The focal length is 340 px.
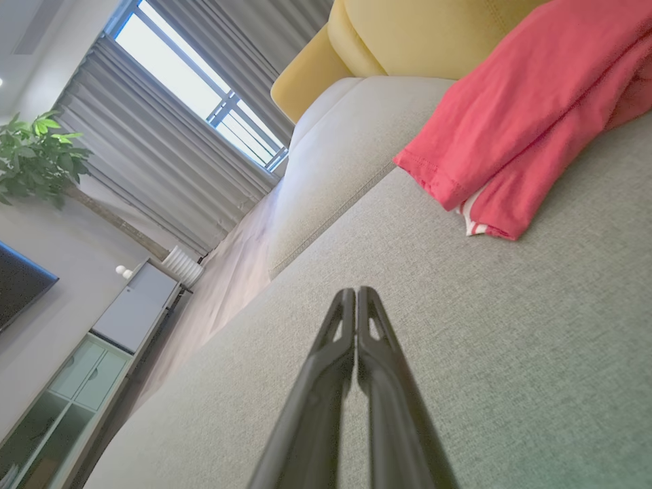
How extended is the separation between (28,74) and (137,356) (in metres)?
2.894

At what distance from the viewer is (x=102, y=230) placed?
334.0cm

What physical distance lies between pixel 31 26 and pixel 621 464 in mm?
4193

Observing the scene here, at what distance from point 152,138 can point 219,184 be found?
772 mm

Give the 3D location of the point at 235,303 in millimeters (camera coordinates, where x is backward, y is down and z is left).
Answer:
(-1953, 345, 521)

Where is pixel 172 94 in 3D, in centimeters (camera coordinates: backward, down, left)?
(-349.7, -146.8, 149.9)

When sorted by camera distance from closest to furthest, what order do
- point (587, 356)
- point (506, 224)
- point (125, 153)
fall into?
point (587, 356)
point (506, 224)
point (125, 153)

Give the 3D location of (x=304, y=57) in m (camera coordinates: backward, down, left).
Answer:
(-2.522, -1.346, 0.149)

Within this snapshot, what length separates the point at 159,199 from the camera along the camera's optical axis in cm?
393.1

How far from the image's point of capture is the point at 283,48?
3.302 metres

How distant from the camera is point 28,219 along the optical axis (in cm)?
284.0

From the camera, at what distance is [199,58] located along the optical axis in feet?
11.296

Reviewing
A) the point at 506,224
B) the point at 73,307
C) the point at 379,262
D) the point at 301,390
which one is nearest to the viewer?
the point at 301,390

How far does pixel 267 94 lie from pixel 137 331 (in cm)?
247.2

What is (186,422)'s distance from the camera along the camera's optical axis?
13.86 inches

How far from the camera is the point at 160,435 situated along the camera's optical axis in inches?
15.24

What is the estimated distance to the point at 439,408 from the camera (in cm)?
16.0

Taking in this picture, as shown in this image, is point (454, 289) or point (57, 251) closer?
point (454, 289)

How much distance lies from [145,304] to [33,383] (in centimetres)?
83.3

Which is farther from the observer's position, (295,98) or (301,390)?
(295,98)

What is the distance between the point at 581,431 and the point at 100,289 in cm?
341.0

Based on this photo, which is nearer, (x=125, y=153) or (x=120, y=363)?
(x=120, y=363)

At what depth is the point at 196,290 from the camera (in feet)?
10.200
